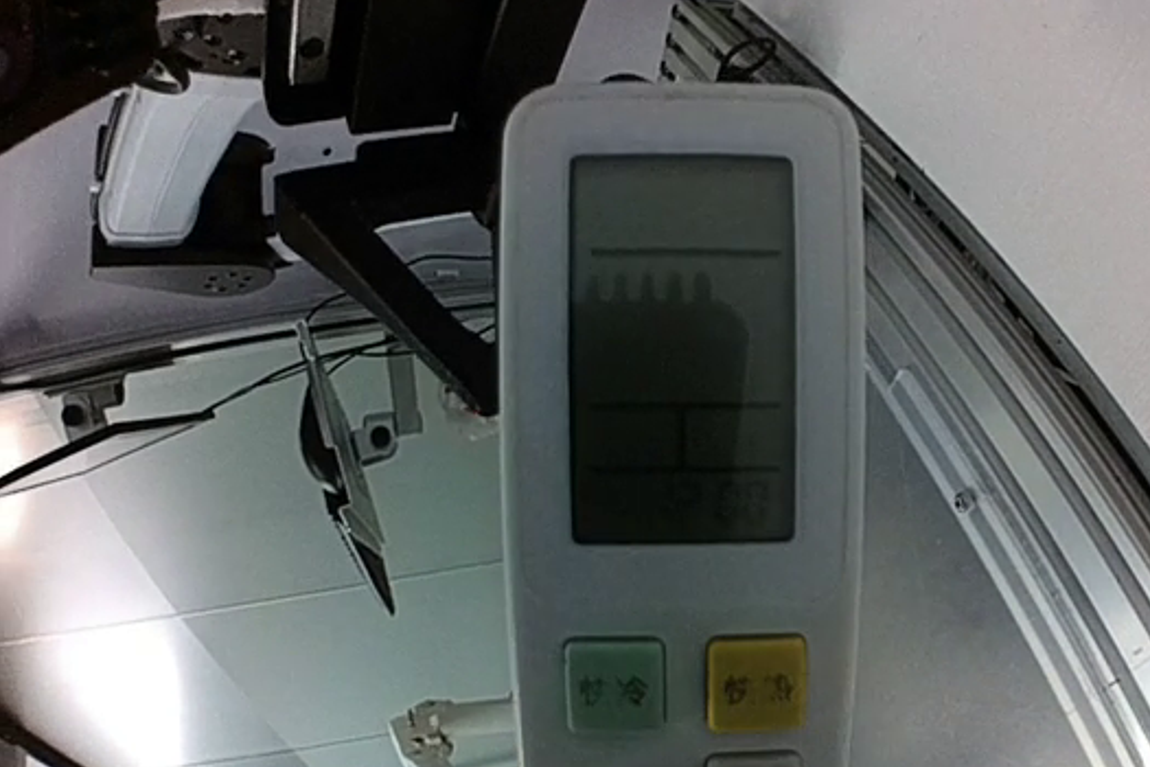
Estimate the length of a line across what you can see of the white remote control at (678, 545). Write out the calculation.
Real size ≈ 3.5 cm
Edge pixels: (507, 545), (859, 545)
Apparent size = 859 - 507 = 352 px
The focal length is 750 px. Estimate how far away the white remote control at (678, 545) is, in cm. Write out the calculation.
Distance = focal length × real size / apparent size = 750 × 3.5 / 352 = 7.5 cm
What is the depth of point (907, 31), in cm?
35.9
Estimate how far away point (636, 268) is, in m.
0.068
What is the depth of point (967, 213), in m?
0.356
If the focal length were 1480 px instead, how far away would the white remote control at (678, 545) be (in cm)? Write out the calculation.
Distance = focal length × real size / apparent size = 1480 × 3.5 / 352 = 14.7 cm
